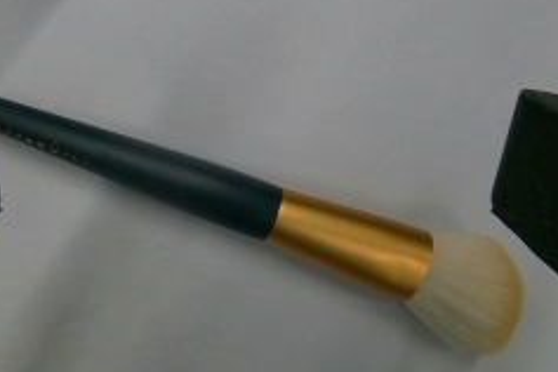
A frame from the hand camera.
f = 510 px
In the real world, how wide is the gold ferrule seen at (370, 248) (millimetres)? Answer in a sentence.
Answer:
The real-world width of the gold ferrule seen at (370, 248) is close to 18 millimeters.
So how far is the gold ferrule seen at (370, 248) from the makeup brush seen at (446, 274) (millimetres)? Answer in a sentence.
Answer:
distance from the gold ferrule seen at (370, 248) to the makeup brush seen at (446, 274) is roughly 22 millimeters
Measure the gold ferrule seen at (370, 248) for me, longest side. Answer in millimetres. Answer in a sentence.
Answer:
Judging from the image, the gold ferrule seen at (370, 248) is about 45 millimeters long.
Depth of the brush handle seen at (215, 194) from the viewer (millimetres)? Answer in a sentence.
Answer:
The scene depth at the brush handle seen at (215, 194) is 146 millimeters.
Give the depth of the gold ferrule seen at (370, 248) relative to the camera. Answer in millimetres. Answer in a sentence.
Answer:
The gold ferrule seen at (370, 248) sits 146 millimeters from the camera.
